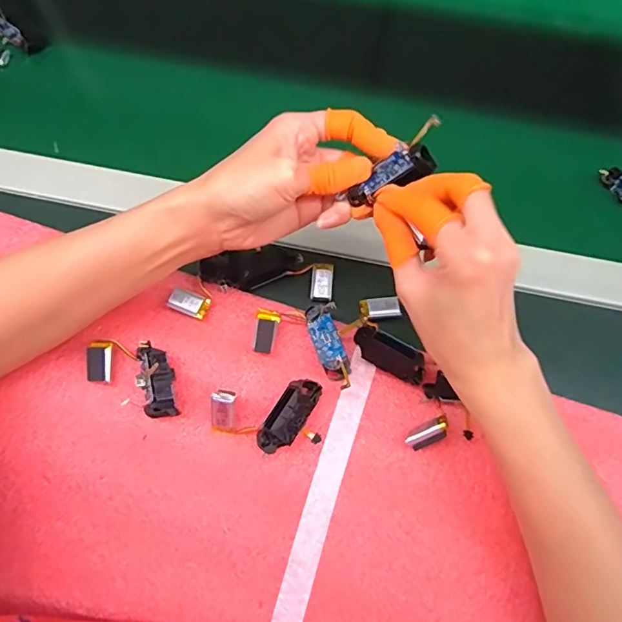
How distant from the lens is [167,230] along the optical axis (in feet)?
0.964

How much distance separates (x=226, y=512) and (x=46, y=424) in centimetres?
14.4

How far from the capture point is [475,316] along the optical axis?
0.830ft

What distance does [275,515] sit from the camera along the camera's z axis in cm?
32.5

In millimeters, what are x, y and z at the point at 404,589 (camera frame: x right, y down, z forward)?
(61, 180, 312)

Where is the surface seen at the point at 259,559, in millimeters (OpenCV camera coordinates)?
(-34, 164, 317)

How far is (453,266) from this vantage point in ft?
0.804

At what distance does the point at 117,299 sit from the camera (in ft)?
1.044

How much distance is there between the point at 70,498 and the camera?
12.86 inches

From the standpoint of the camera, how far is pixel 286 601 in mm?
309

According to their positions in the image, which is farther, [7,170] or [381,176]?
[7,170]

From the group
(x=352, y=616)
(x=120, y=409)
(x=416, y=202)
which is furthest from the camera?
(x=120, y=409)

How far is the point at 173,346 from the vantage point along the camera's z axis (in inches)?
14.28

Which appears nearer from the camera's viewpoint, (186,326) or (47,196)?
(186,326)

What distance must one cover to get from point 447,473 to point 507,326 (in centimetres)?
12.8

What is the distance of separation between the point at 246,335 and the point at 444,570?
0.210 m

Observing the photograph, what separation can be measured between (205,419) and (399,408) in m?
0.140

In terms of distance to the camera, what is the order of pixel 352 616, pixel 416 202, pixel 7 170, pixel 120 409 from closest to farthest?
pixel 416 202, pixel 352 616, pixel 120 409, pixel 7 170

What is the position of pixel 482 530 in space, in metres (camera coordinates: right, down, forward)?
(0.116, 0.148, 0.326)

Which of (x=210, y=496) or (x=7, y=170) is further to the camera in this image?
(x=7, y=170)

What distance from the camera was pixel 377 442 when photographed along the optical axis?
34.2 cm

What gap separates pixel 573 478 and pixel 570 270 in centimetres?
20.4

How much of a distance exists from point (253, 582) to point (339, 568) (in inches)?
2.22
